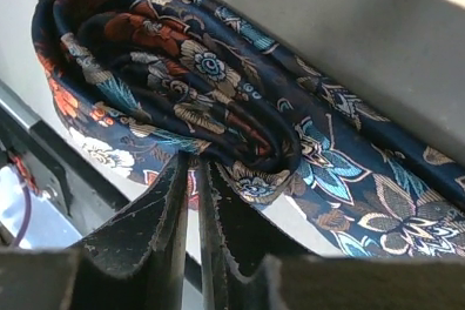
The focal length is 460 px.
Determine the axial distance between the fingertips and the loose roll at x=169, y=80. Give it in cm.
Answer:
Looks like 1.9 cm.
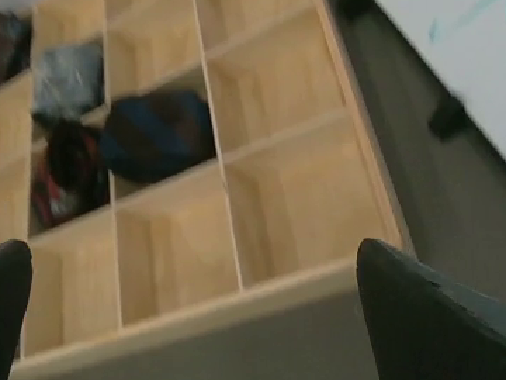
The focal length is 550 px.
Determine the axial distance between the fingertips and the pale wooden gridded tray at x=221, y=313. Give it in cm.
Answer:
Looks like 10.3 cm.
